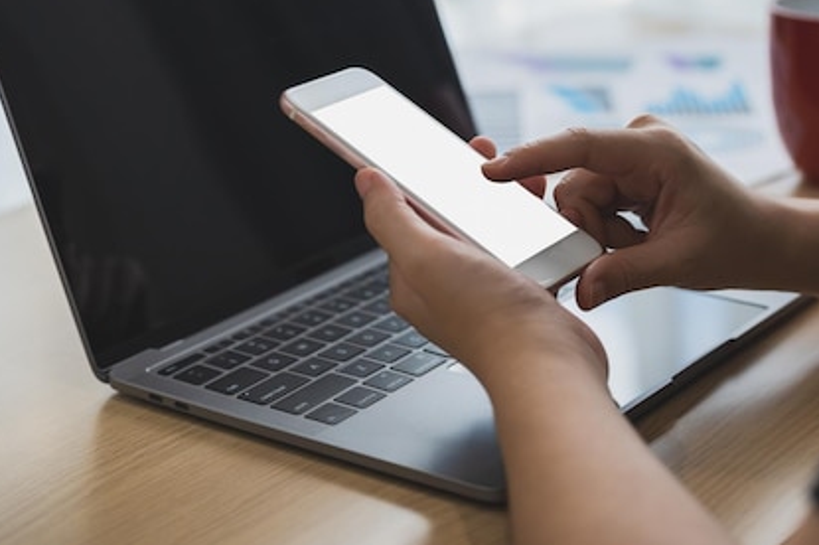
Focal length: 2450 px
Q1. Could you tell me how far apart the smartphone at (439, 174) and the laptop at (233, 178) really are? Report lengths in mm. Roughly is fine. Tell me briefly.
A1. roughly 130 mm

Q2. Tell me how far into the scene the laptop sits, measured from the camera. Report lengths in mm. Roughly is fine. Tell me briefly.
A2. Depth: 1063 mm.

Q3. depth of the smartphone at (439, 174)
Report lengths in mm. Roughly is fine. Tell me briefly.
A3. I'd estimate 970 mm.

